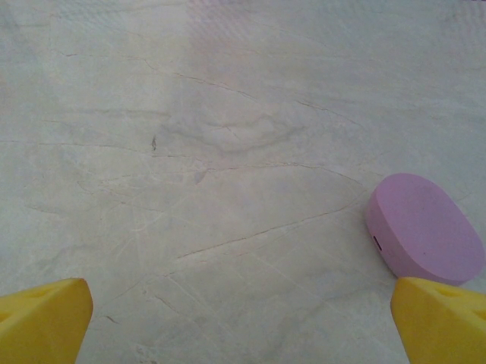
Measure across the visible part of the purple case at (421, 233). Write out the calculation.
Actual size: about 4.7 cm
Edge pixels: (384, 260), (458, 207)
Size in pixels = sqrt((458 - 384)^2 + (260 - 207)^2) = 91 px
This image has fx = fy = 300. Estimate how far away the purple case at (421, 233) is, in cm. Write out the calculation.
Depth = focal length * actual size / size in pixels = 300 * 4.7 / 91 = 15.5 cm
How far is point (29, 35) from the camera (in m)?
0.274
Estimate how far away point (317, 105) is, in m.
0.230
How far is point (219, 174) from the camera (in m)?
0.185
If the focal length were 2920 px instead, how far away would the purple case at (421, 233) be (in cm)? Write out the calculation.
Depth = focal length * actual size / size in pixels = 2920 * 4.7 / 91 = 150.8 cm
